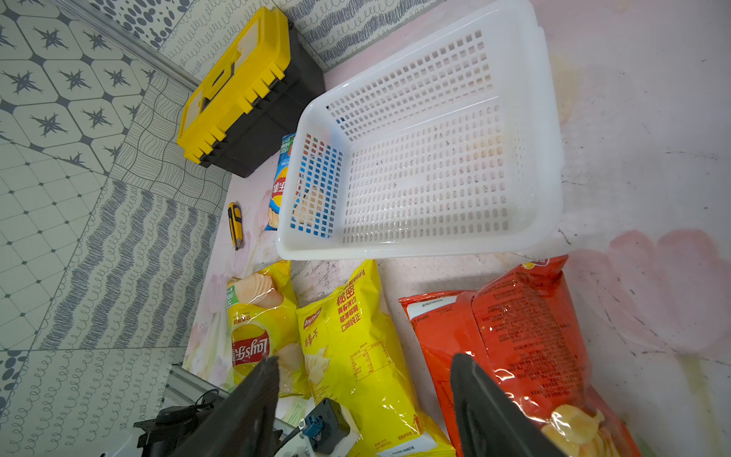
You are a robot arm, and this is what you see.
Prompt: How far does the camera sit from the spot at pixel (144, 429)? Use cm. Format: JSON
Response: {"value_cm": 38}

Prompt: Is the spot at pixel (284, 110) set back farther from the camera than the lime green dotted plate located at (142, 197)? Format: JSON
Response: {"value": null}

Prompt: Find the depth of the red bag located at (527, 329). Use cm. Format: JSON
Response: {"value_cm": 21}

